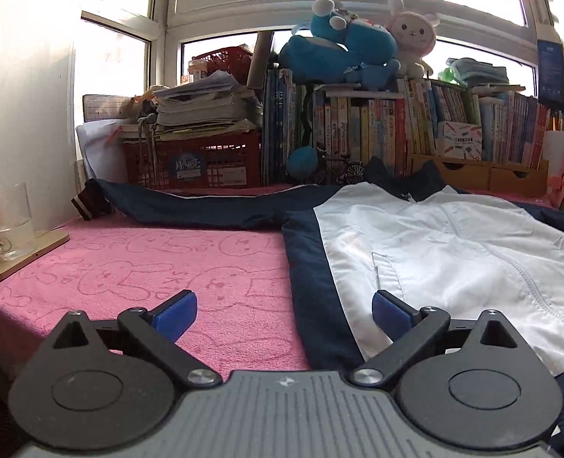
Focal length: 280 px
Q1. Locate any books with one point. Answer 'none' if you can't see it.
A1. (362, 128)

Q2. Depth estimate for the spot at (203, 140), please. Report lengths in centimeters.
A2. 63.0 cm

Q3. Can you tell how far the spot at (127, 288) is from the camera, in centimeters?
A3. 23.5 cm

